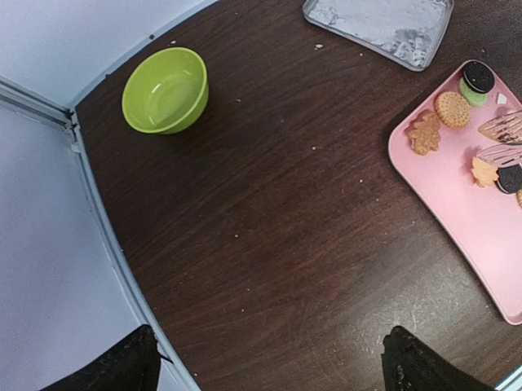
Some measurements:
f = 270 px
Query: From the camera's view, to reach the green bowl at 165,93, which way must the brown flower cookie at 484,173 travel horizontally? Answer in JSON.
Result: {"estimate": "left"}
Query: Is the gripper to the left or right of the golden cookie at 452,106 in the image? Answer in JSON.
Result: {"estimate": "left"}
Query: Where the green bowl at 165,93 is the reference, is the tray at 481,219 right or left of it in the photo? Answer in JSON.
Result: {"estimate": "right"}
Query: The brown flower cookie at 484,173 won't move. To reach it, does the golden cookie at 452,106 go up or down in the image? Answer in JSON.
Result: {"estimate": "down"}
